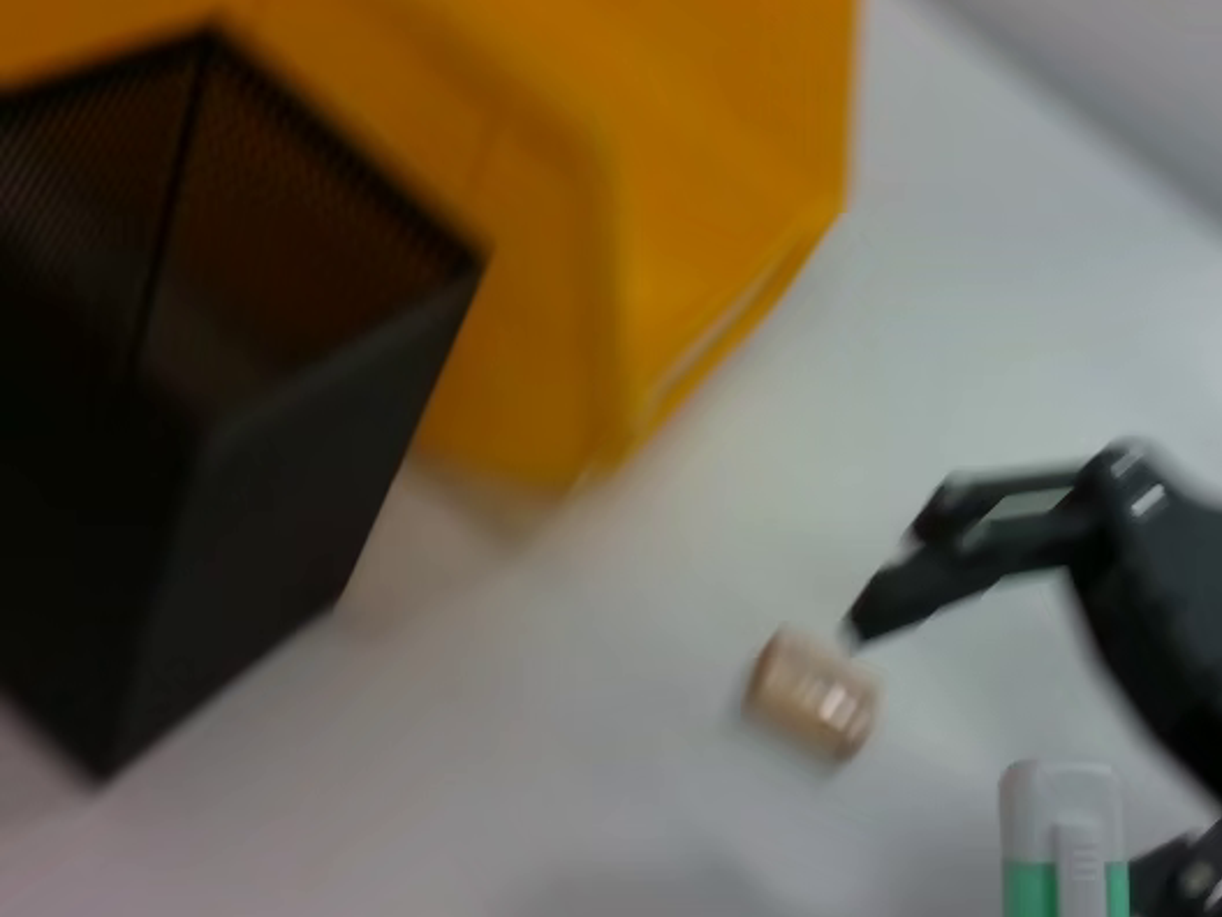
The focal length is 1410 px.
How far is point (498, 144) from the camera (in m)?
0.31
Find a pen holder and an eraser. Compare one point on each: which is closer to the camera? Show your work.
Pen holder: at (211, 380), depth ≈ 31.8 cm
Eraser: at (811, 693), depth ≈ 37.0 cm
Compare the depths: 31.8 < 37.0
Answer: pen holder
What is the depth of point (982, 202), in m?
0.60
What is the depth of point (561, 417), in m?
0.34
